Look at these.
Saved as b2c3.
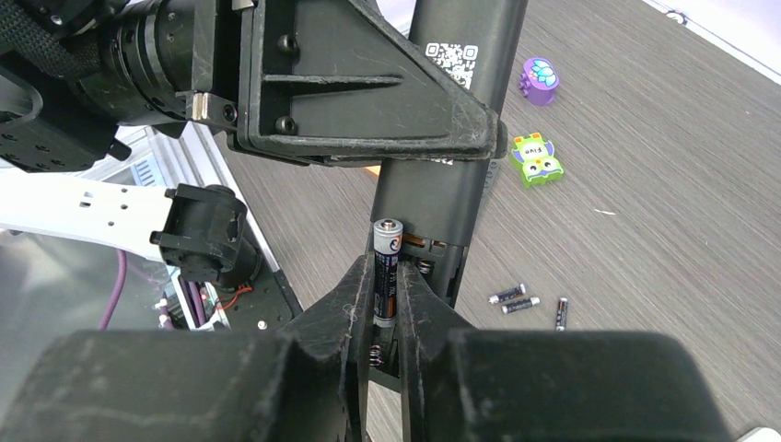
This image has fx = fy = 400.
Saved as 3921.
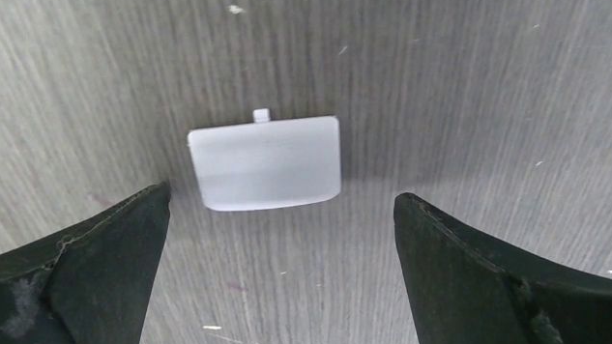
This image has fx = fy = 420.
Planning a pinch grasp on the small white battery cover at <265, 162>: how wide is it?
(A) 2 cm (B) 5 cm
B
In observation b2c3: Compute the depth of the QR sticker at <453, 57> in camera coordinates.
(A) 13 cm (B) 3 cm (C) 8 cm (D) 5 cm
A
